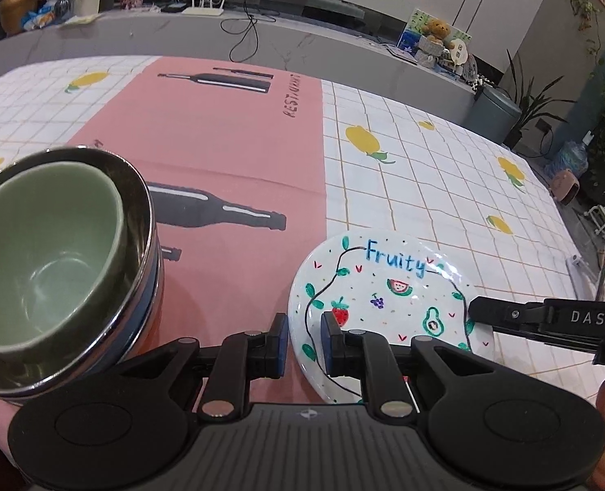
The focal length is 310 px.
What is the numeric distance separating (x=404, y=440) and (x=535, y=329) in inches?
5.65

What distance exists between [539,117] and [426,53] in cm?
110.9

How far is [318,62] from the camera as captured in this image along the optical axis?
1.275 m

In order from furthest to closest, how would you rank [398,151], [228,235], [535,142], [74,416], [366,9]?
[535,142] → [366,9] → [398,151] → [228,235] → [74,416]

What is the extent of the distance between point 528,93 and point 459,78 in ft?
1.573

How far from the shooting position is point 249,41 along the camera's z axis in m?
1.172

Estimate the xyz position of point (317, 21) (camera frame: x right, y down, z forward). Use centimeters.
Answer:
(7.5, -119.9, 131.0)

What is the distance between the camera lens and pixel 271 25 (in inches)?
44.19

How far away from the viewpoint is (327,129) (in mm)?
369

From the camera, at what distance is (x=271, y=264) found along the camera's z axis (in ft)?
0.742

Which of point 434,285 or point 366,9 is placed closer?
point 434,285

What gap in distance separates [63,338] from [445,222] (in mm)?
344

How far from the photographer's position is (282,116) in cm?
36.3

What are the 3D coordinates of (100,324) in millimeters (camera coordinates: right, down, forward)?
(-65, 25, 81)

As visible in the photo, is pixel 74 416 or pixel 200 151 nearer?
pixel 74 416

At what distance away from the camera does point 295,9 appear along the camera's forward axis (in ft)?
4.155

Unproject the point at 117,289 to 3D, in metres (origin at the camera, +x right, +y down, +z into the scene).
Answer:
(-0.064, 0.015, 0.090)

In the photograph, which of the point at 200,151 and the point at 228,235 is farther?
the point at 200,151

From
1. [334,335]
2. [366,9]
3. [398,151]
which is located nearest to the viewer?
[334,335]

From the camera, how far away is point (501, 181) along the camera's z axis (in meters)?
0.442

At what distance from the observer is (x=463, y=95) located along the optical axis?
52.52 inches

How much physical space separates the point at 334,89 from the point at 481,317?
1.414 ft

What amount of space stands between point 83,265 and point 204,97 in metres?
0.304
